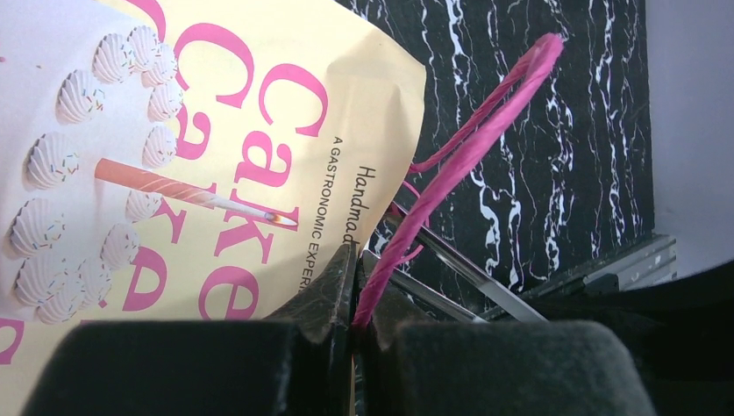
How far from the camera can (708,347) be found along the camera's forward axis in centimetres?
18.5

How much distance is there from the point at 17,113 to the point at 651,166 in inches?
28.88

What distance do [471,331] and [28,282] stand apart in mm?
150

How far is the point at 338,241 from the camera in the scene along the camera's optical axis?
0.515 feet

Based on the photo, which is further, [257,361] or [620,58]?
[620,58]

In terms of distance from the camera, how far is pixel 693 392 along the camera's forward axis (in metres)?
0.164

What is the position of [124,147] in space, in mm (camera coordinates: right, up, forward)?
(-88, 22, 136)

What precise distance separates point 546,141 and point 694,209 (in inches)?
13.77

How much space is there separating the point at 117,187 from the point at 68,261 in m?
0.030

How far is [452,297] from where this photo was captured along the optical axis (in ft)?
1.244

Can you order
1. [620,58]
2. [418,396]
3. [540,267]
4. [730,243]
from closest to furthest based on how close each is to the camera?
[418,396] < [540,267] < [620,58] < [730,243]

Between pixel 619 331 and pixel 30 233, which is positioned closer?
pixel 30 233

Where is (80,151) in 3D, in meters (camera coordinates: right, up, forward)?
(-0.100, 0.020, 0.129)

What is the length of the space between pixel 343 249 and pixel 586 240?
47.1 cm

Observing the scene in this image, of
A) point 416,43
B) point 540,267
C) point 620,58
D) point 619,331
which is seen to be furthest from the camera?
point 620,58

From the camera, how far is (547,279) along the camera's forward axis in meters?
0.463

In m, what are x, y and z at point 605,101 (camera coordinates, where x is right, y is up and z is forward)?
(0.323, 0.144, 0.515)

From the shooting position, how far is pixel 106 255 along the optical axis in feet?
0.437

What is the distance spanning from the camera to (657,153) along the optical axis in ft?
1.952

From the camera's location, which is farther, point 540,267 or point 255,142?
point 540,267

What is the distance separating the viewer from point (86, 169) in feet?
0.428

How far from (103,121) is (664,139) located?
28.60 inches

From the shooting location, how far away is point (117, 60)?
0.131 meters
